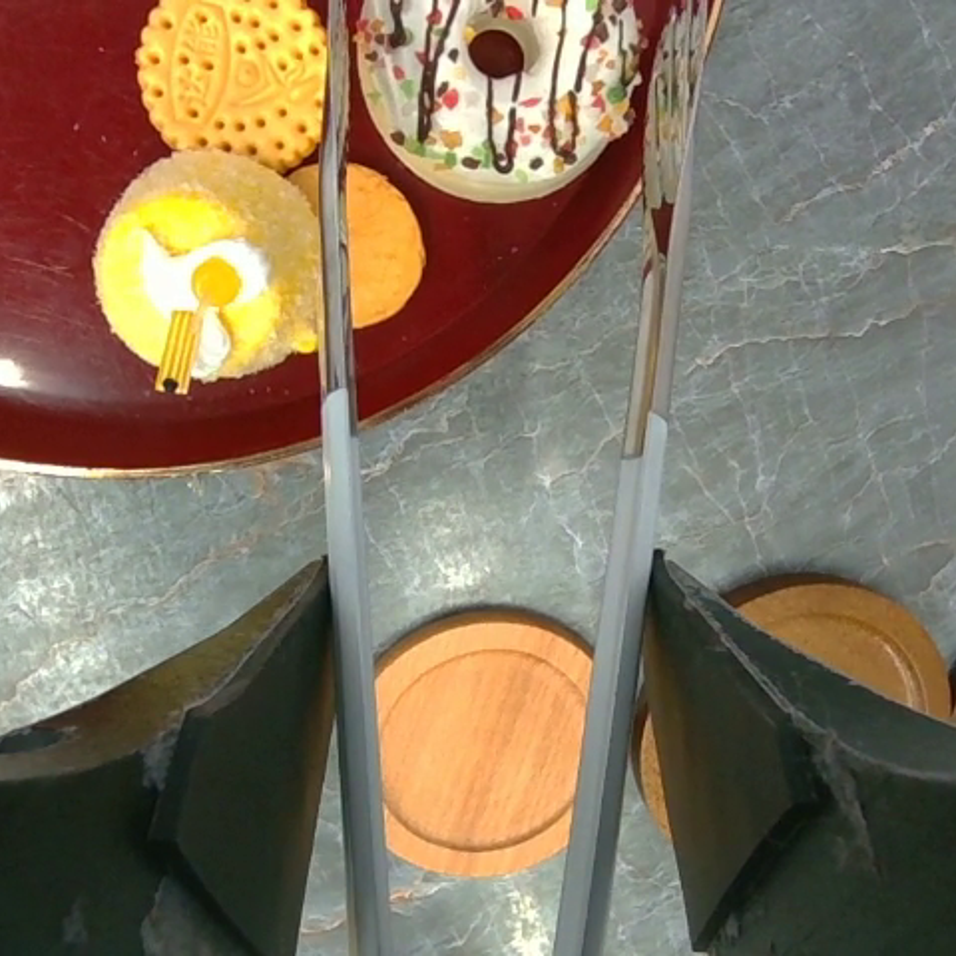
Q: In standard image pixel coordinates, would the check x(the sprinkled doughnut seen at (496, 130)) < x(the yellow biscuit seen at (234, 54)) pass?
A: no
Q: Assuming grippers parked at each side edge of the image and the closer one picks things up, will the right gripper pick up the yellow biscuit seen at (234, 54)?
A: no
